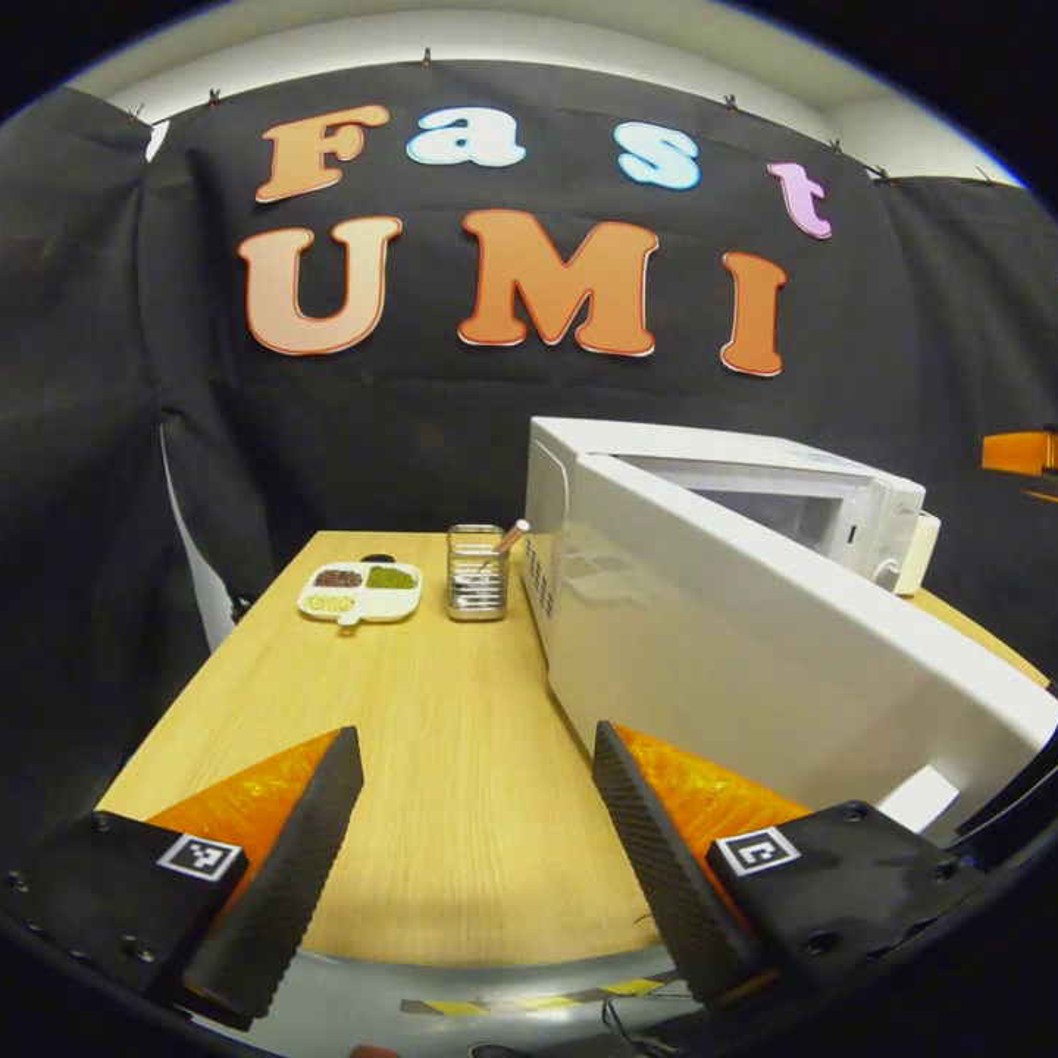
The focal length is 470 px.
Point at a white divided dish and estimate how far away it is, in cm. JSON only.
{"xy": [379, 604], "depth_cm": 59.2}
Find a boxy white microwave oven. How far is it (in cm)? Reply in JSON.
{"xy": [725, 553], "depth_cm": 20.5}
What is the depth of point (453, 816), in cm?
29.9
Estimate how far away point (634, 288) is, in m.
0.727
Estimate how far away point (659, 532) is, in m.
0.262
